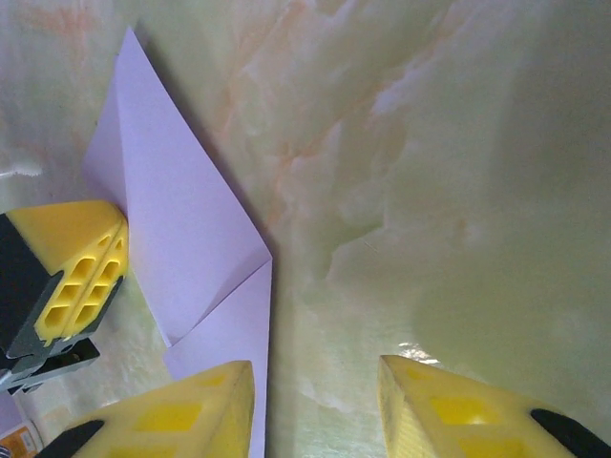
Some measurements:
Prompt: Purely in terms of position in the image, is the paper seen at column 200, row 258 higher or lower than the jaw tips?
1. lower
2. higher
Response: 2

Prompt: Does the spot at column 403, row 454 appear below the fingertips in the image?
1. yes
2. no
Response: 1

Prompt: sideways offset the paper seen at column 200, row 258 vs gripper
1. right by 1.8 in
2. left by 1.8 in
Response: 2

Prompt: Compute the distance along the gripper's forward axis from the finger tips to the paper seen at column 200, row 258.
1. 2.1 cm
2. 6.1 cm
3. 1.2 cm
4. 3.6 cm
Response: 2

